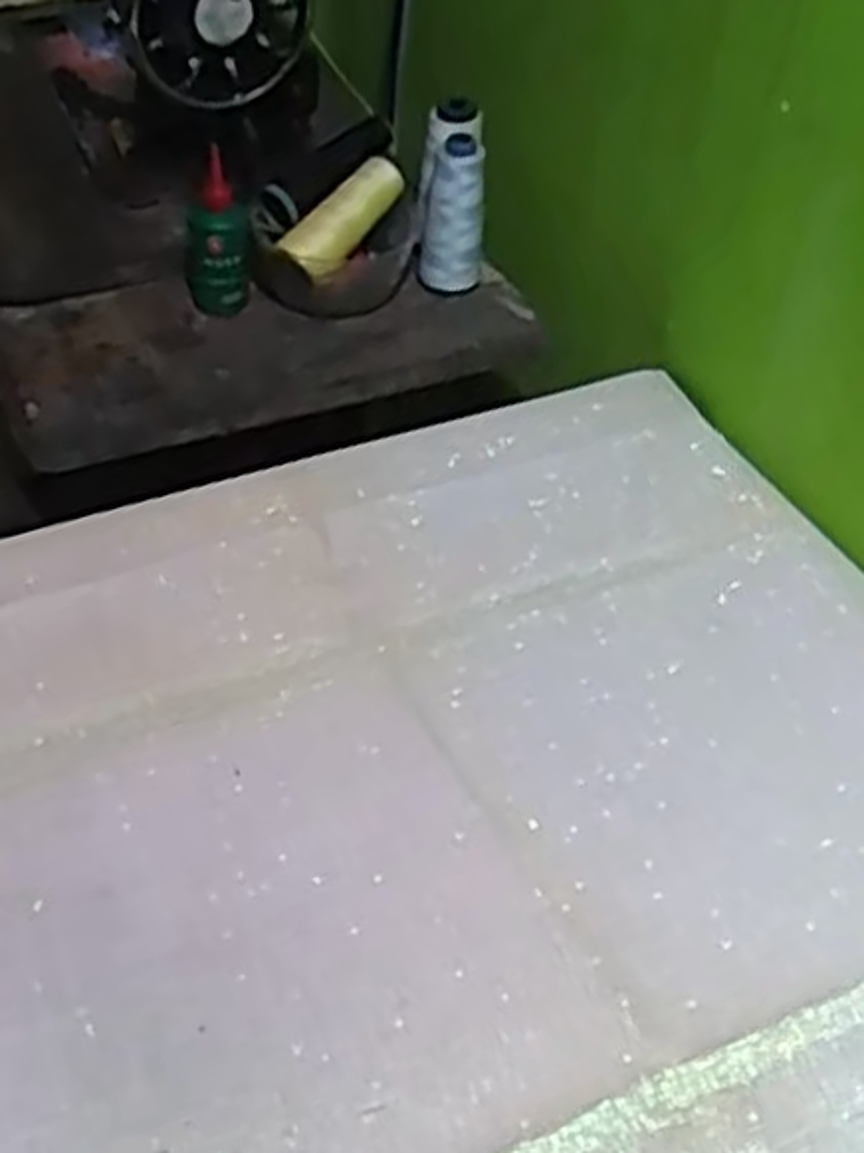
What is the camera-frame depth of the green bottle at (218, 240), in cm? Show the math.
Edges: (214, 144), (214, 317)
Actual span across the line of sight: about 12.5 cm
Apparent span = 317 - 144 = 173 px
Focal length: about 1270 px
Depth = focal length * actual span / apparent span = 1270 * 12.5 / 173 = 91.8 cm
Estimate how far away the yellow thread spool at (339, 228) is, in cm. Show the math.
Edges: (295, 266), (400, 171)
Actual span across the line of sight: about 10.3 cm
Apparent span = sqrt((400 - 295)^2 + (266 - 171)^2) = 142 px
Depth = focal length * actual span / apparent span = 1270 * 10.3 / 142 = 92.1 cm
